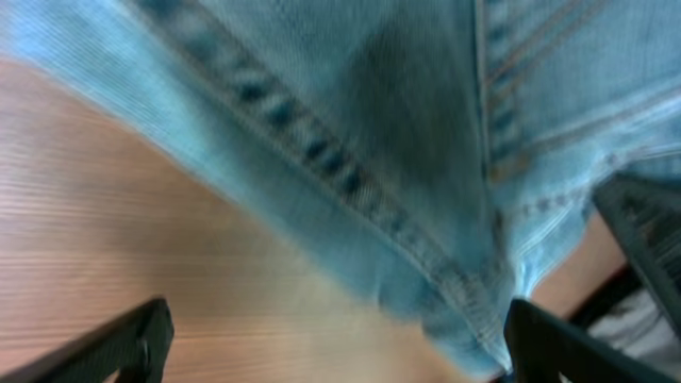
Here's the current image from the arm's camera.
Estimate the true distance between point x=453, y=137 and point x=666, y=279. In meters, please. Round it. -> 0.12 m
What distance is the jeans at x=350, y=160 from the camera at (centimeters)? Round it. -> 13 cm
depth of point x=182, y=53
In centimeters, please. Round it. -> 8 cm
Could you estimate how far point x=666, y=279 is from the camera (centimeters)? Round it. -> 15 cm
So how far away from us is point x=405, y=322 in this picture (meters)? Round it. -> 0.23 m
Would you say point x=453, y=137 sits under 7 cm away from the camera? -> No
